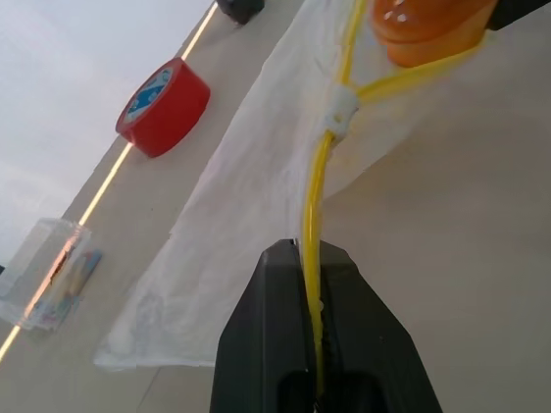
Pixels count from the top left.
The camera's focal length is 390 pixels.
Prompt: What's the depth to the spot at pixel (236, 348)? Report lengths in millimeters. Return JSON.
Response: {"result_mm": 61}

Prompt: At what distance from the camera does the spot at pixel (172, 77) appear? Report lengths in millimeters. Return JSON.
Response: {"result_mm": 419}

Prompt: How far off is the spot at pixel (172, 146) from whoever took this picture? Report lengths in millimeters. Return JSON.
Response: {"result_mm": 421}

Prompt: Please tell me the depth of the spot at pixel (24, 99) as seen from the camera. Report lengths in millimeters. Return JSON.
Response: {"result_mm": 658}

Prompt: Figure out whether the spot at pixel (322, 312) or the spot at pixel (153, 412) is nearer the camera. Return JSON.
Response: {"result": "spot at pixel (322, 312)"}

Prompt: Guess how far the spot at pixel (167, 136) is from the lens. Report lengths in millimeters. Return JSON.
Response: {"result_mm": 415}

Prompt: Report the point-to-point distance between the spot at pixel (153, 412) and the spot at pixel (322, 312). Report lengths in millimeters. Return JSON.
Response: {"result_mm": 184}

